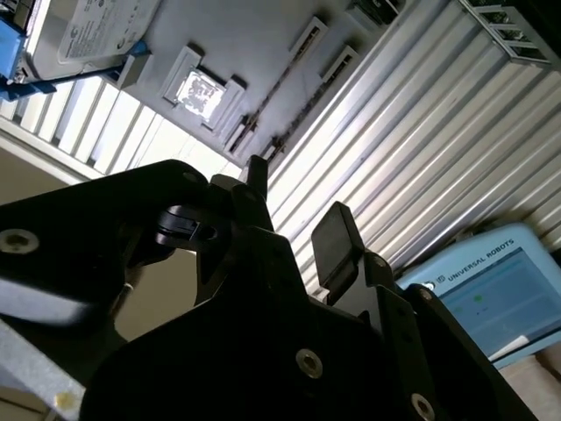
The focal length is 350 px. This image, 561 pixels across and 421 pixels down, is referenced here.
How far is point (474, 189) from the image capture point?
1.257 feet

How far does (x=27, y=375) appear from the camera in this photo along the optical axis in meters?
0.060

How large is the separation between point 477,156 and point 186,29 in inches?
12.44

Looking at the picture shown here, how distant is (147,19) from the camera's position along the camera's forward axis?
291 mm

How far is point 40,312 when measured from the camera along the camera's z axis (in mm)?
61

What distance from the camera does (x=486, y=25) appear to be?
0.960ft

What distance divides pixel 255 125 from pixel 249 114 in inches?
0.49

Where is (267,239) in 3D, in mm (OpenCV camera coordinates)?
(-3, 8, 91)

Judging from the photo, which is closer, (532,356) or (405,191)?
(405,191)

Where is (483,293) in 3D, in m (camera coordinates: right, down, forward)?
(0.245, 0.100, 0.413)

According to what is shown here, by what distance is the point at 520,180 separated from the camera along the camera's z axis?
378mm

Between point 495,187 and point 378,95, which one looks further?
point 495,187

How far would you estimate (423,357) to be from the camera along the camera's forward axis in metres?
0.079

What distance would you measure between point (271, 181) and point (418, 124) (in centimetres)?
16.4

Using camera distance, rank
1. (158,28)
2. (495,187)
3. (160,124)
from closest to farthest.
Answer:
(158,28)
(160,124)
(495,187)

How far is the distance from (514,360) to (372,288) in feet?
1.652

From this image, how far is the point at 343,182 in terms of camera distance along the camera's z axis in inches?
15.11

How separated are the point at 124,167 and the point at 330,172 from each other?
0.227 meters

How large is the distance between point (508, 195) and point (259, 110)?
0.293 metres

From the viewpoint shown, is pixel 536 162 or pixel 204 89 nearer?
pixel 204 89

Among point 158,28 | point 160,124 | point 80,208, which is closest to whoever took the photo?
point 80,208

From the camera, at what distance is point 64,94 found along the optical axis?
0.343 m

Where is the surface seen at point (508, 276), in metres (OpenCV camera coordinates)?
(0.266, 0.078, 0.399)
